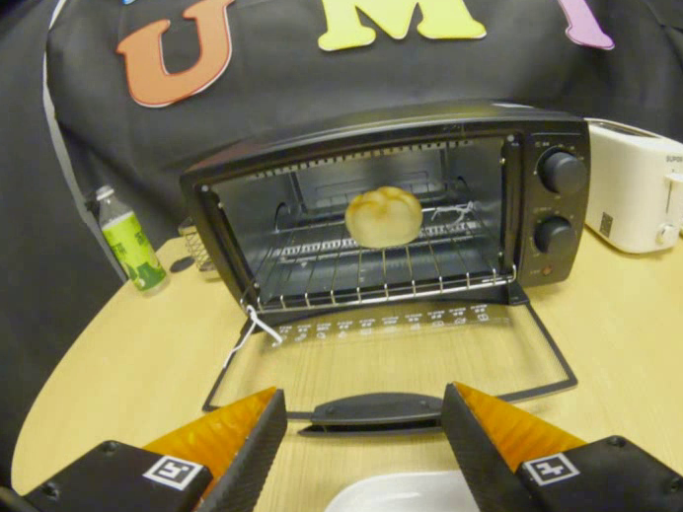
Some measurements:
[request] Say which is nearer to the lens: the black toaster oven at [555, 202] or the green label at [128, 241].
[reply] the black toaster oven
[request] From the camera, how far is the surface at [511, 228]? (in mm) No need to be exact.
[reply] 238 millimetres
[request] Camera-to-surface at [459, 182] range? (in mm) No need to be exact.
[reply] 382 millimetres
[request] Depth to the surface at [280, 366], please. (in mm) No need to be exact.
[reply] 272 millimetres
